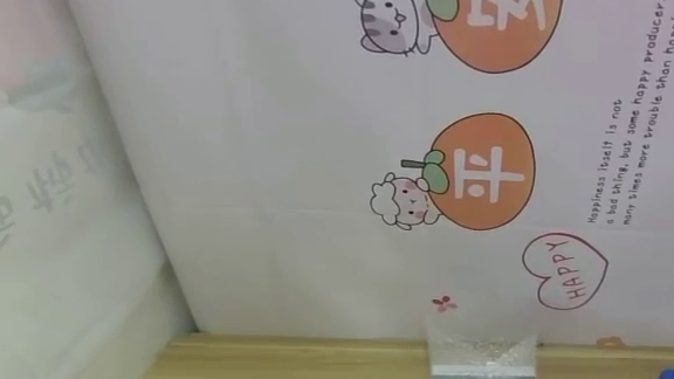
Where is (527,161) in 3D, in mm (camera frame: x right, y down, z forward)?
(212, -38, 610)

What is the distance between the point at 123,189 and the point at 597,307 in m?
0.629

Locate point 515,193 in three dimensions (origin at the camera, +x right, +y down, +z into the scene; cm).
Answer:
(20.7, 0.2, 63.4)

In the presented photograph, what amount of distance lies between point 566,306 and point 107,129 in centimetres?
61.0

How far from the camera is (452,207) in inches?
26.09

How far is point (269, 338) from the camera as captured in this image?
0.851 meters

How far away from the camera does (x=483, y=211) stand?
2.141ft

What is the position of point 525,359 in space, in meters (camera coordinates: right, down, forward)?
(0.246, 0.252, 0.692)

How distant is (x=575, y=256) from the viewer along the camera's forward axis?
25.84 inches

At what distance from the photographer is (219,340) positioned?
2.814ft

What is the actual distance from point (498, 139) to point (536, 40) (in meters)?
0.120

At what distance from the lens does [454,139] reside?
0.620 m

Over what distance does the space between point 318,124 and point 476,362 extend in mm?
392

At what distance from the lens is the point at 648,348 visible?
0.716 meters

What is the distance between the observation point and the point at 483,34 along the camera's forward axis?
55.9cm

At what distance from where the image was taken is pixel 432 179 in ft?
2.137

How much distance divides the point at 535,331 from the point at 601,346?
0.109 metres
